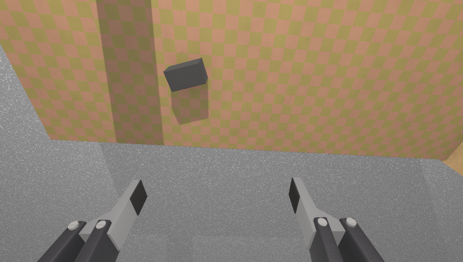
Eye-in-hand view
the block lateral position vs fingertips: 3 inches to the left.
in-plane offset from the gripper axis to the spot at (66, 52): 12 inches to the left, then 2 inches up.
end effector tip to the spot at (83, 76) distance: 16 inches.
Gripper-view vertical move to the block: Up.
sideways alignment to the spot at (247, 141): 2 inches to the right.
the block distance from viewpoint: 13 inches.
